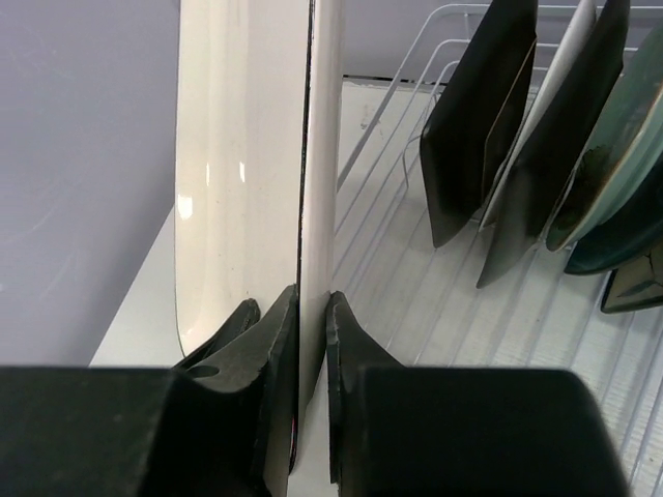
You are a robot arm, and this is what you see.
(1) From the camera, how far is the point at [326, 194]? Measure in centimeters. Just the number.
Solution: 13.1
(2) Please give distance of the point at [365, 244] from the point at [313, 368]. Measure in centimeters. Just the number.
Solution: 34.9
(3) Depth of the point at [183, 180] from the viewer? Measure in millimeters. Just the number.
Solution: 214
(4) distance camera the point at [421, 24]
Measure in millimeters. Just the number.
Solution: 467
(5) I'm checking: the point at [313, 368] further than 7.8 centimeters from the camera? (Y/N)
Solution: Y.
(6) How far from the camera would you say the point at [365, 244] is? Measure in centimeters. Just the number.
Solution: 47.6
